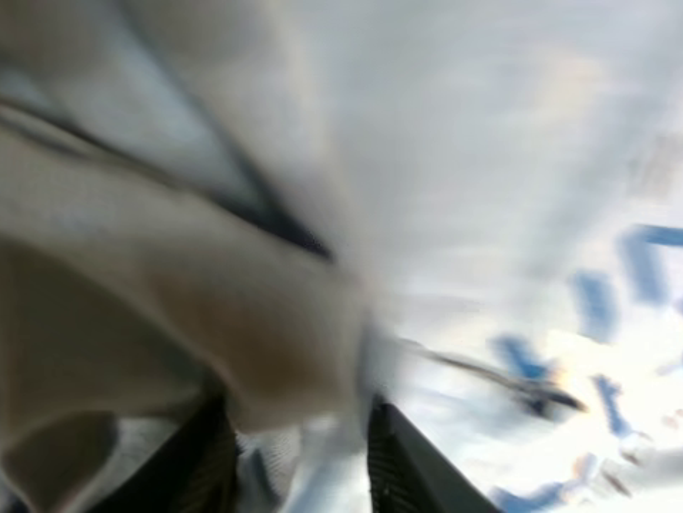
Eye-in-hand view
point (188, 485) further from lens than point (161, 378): Nope
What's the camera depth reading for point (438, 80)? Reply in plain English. Seen from the camera, point (438, 80) lies at a depth of 8.0 cm.
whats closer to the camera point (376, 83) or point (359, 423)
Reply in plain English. In the depth comparison of point (376, 83) and point (359, 423), the closer one is point (376, 83).
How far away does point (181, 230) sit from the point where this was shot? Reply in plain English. As far as I can tell, point (181, 230) is 7.9 cm from the camera.
